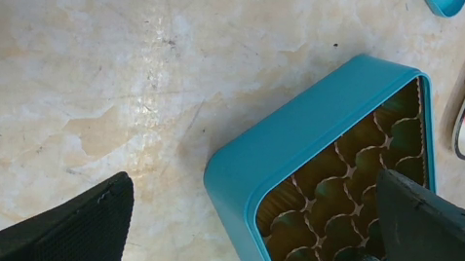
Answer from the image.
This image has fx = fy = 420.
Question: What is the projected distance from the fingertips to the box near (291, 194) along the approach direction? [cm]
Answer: 8 cm.

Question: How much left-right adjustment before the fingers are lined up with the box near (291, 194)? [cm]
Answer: Right 3 cm.

